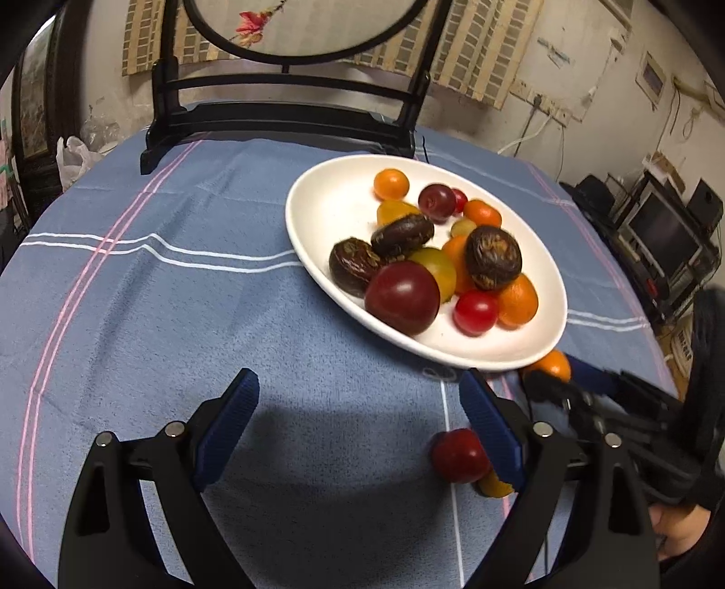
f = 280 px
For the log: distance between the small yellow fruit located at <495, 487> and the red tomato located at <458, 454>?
3.6 centimeters
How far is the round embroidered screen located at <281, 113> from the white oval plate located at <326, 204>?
18.6 centimeters
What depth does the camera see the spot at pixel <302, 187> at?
21.1 centimeters
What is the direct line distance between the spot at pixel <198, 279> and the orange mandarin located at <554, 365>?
25.4 centimeters
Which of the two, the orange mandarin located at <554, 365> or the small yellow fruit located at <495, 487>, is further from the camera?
the orange mandarin
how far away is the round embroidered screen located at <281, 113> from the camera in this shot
29.8 centimeters
